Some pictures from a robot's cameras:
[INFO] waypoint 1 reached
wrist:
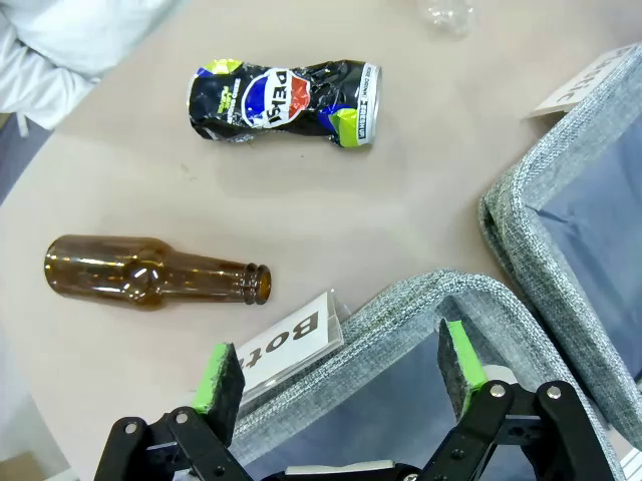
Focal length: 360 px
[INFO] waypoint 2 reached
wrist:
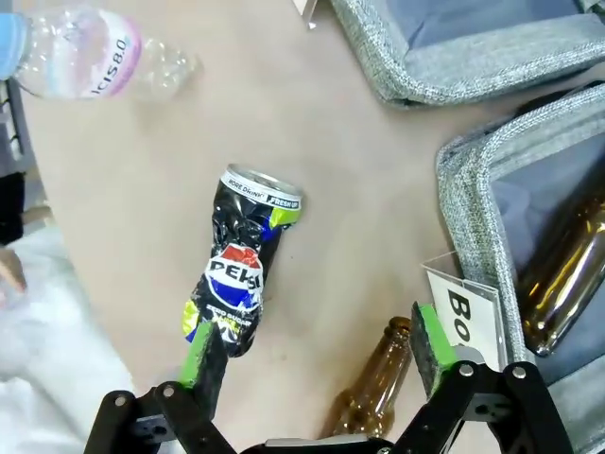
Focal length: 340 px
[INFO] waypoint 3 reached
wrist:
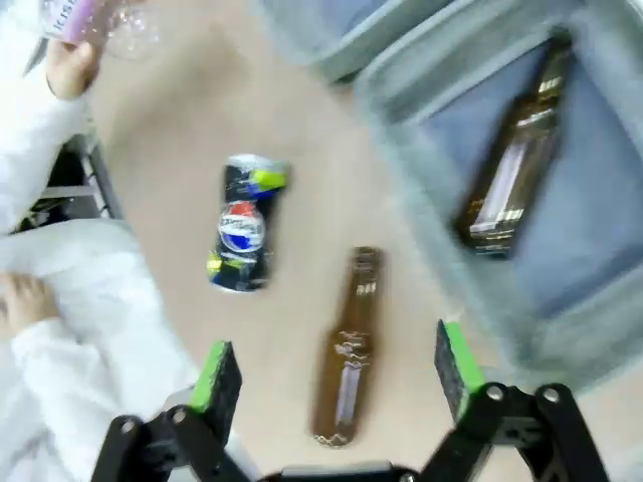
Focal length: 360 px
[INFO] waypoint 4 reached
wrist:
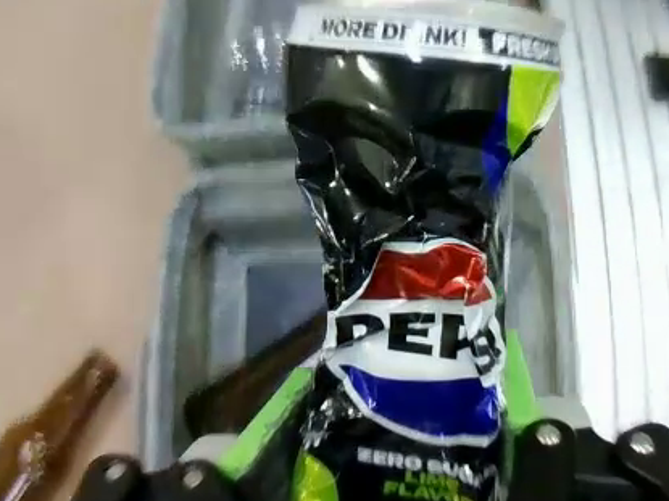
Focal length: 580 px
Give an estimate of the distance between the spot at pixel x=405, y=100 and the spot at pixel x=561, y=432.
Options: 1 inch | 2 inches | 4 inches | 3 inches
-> 3 inches
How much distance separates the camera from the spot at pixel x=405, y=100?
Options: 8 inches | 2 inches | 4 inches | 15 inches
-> 4 inches
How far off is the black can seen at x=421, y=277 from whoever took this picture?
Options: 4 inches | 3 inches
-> 4 inches
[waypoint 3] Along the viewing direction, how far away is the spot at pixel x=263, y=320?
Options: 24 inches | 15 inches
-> 15 inches
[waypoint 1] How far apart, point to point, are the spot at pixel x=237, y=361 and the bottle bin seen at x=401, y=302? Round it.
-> 3 inches
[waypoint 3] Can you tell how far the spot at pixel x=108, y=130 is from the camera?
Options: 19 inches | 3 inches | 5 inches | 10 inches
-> 19 inches
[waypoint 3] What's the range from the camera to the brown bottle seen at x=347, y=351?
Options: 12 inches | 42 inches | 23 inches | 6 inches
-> 12 inches
